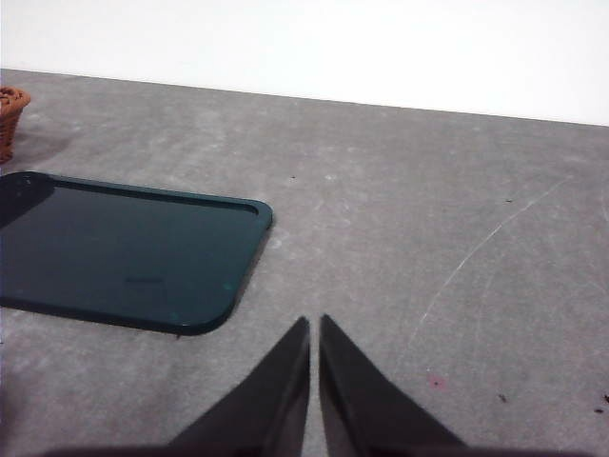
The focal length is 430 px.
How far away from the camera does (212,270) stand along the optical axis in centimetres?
31.9

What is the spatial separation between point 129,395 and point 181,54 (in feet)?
1.998

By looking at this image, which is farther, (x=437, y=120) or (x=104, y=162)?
(x=437, y=120)

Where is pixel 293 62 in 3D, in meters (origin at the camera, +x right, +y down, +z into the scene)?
(-0.029, -0.261, 0.679)

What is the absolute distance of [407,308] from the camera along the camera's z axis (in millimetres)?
301

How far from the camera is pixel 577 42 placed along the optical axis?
605 millimetres

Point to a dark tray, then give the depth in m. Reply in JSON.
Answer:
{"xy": [125, 251], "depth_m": 0.333}

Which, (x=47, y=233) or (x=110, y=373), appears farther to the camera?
(x=47, y=233)

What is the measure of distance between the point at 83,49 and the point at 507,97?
692 millimetres

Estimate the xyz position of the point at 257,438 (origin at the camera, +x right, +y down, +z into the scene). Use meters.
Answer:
(-0.009, 0.033, 0.068)

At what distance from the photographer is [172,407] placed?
0.228 m

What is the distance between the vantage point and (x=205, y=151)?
1.661 ft

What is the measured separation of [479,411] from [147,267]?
9.44 inches

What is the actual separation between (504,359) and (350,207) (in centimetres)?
19.9

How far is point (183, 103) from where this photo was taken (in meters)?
0.652

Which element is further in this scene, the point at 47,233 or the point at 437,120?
the point at 437,120

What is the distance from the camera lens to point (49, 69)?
75.1 cm

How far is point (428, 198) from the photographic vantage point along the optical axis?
43.8 cm
